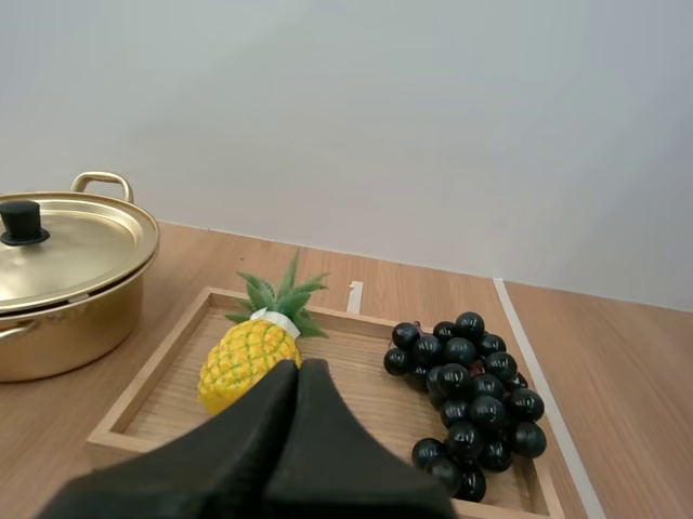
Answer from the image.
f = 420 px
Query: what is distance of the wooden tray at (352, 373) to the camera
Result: Approx. 13 in.
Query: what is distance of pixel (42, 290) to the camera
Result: Approx. 10 in.
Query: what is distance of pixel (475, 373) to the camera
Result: Approx. 11 in.
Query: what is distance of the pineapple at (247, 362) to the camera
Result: Approx. 9 in.
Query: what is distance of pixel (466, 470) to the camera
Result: Approx. 9 in.
